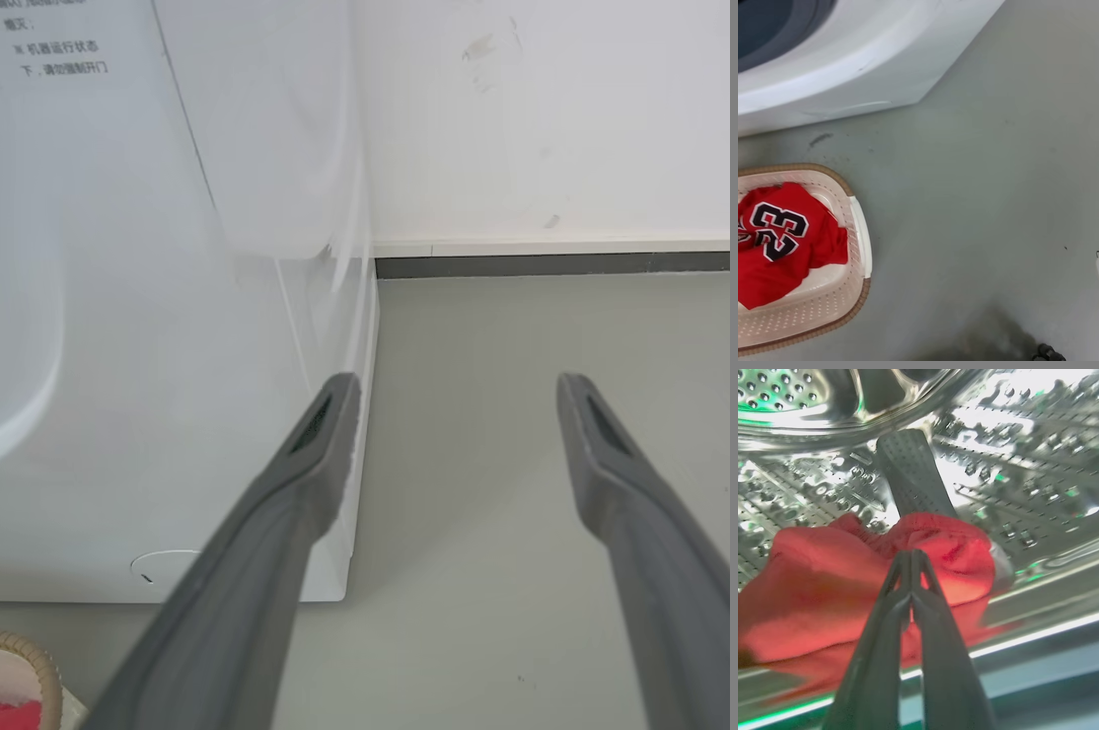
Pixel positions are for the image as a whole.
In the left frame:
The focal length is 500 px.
Any idea how far the spot at [433, 247] is from the dark skirting at [563, 265] (cm)?
23.7
I need to know: is the spot at [684, 215] over 44 cm from the camera? Write 1 for yes and 0 for no.
1
distance camera the dark skirting at [563, 265]
In cm, please.
85.8
Nearer to camera: the spot at [433, 493], or the spot at [433, 247]?
spot at [433, 493]
How far would I have to move to get from the spot at [279, 238] to the spot at [363, 587] in a straight line (cm)?
37.6
please estimate depth for the spot at [279, 238]
In cm, please.
29.9
Please tell me the depth of the spot at [583, 223] as seen from the camera. In cm, please.
80.4
Depth check: which is nearer the camera, the spot at [363, 587] or the spot at [394, 482]?
spot at [363, 587]
